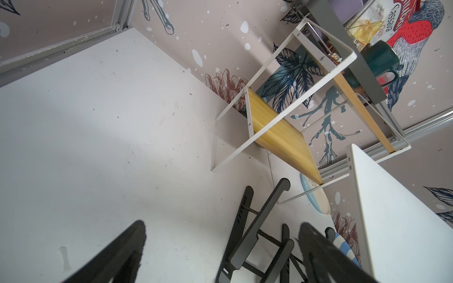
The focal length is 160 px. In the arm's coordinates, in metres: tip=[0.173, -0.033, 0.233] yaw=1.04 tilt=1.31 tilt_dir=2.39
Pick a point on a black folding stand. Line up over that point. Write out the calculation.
Black folding stand: pixel (241, 244)
Where the gripper would land: (121, 270)
Offset right in the picture ≈ 0.190 m
Offset up in the picture ≈ 0.046 m
Picture right, in the arm's axes = (cos(yaw), sin(yaw)) = (cos(1.04), sin(1.04)) = (0.506, 0.862)
Picture up, in the arm's axes = (-sin(yaw), cos(yaw)) = (-0.862, 0.506)
Move = offset right * picture right + offset up * picture up = 0.190 * (0.506, 0.862) + 0.046 * (-0.862, 0.506) = (0.056, 0.187) m
Target = tip + move = (0.173, -0.033) + (0.056, 0.187) = (0.229, 0.154) m
Distance to move = sqrt(0.056^2 + 0.187^2) = 0.195 m
Lined up before moving (within 0.02 m)? 0.195 >= 0.02, so no
